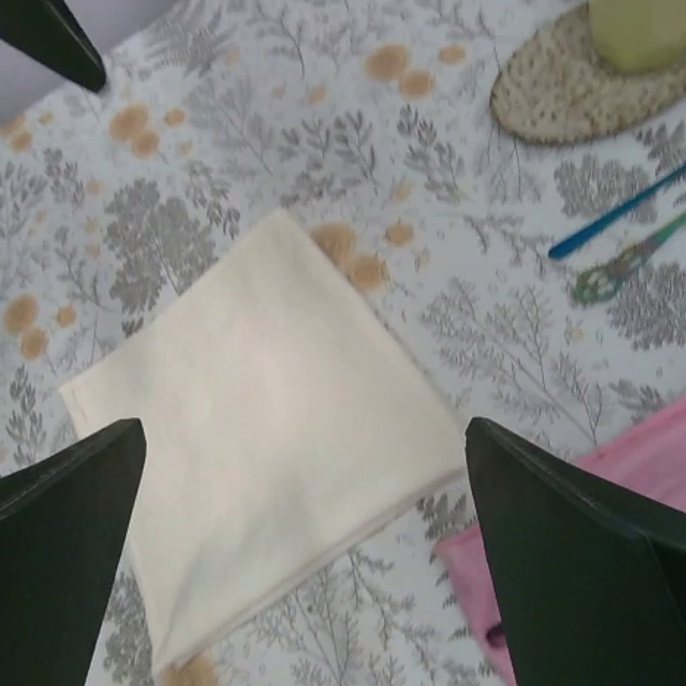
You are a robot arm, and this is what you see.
Horizontally, the patterned plate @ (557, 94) is offset from the gripper to the right.
From the look of it, the patterned plate is 427 mm from the camera.
The lateral shift required before the jaws line up with the cloth @ (683, 458) is 210 mm right.
For the fingers to line up with the napkin @ (296, 431), the hand should shift 8 mm left.
